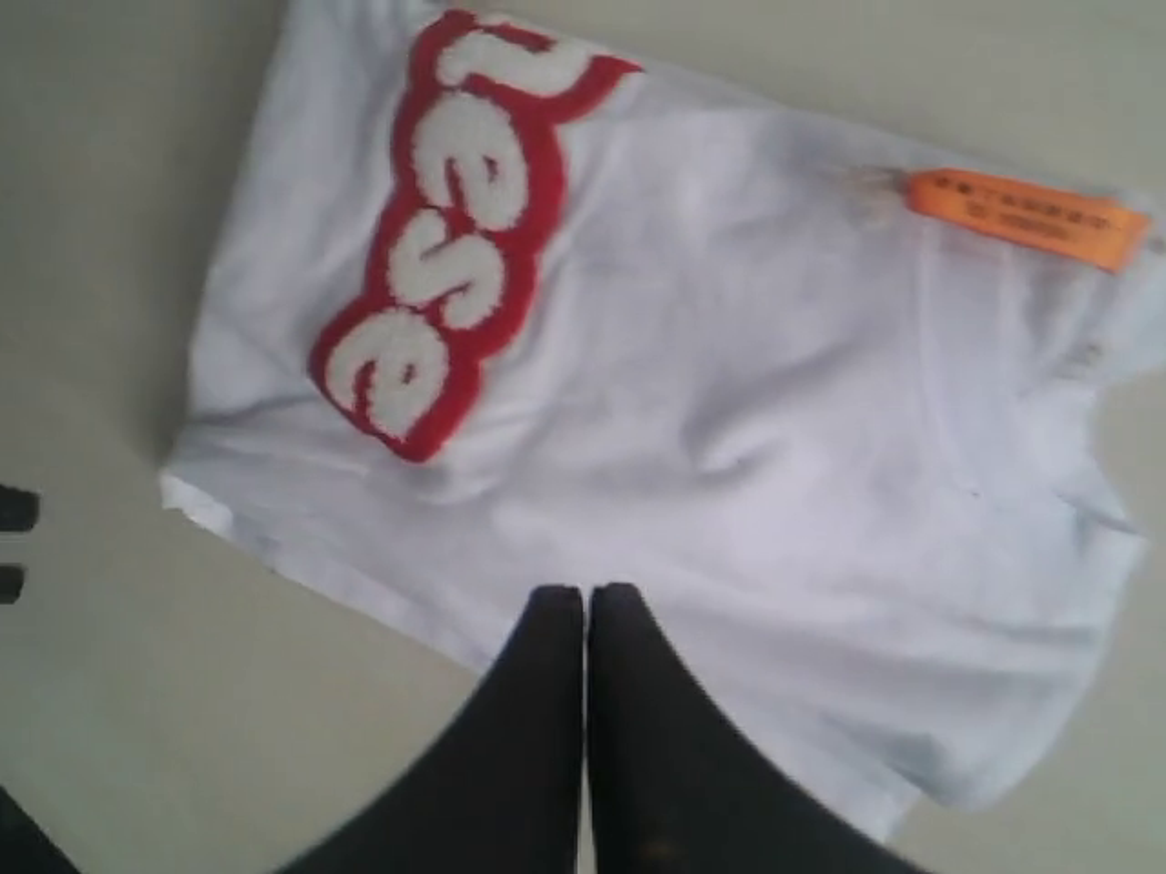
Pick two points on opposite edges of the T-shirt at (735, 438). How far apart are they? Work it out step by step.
Physical size ≈ 34.2 cm
Endpoints: (206, 288), (1140, 553)
Apparent size = √((1140 − 206)² + (553 − 288)²) = 971 px
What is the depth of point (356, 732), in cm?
36.7
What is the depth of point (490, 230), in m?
0.304
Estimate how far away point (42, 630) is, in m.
0.439
